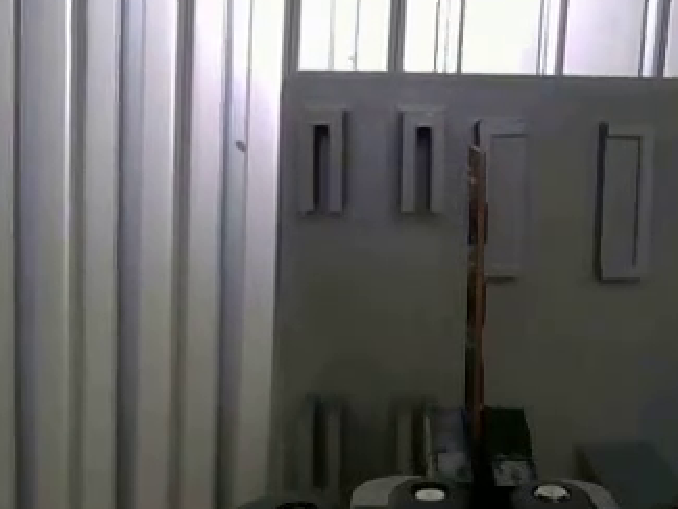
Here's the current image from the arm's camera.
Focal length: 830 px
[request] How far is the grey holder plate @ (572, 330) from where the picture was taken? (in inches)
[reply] About 12.3 in.
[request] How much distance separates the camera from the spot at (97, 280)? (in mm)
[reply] About 328 mm.
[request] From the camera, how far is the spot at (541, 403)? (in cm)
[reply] About 31.9 cm.
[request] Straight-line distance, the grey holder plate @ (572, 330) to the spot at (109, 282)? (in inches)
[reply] About 7.1 in.
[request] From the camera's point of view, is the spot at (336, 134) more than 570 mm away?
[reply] No.
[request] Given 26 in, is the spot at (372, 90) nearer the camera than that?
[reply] Yes.
